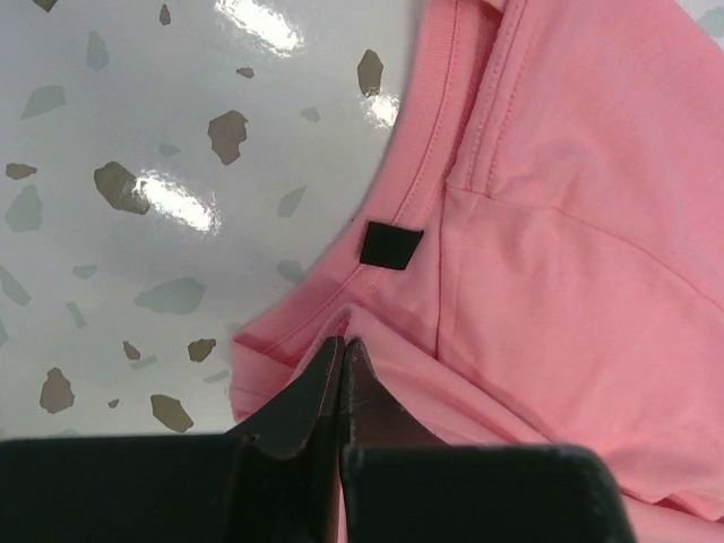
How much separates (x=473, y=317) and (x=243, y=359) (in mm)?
91

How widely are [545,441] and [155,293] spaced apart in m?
0.181

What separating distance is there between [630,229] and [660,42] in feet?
0.212

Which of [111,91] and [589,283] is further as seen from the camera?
[589,283]

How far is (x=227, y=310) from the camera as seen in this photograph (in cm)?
16.6

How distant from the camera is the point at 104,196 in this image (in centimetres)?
14.4

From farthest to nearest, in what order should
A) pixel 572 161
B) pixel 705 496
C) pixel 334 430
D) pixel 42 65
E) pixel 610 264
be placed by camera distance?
pixel 705 496, pixel 610 264, pixel 572 161, pixel 42 65, pixel 334 430

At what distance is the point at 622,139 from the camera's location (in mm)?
156

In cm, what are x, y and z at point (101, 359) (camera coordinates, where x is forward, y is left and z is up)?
(16.6, 10.2, -3.2)

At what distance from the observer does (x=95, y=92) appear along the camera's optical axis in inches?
5.23

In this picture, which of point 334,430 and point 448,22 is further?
point 448,22

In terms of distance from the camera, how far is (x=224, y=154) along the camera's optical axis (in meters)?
0.145

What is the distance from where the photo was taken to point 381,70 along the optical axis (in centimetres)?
14.2

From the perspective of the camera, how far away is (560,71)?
14.1cm

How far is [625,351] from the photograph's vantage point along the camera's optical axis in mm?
195

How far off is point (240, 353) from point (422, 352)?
7.1cm

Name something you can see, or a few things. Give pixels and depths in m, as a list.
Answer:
- dark neck tag (390, 243): 0.160 m

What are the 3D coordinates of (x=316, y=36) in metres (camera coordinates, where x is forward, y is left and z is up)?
(0.136, 0.016, 0.074)
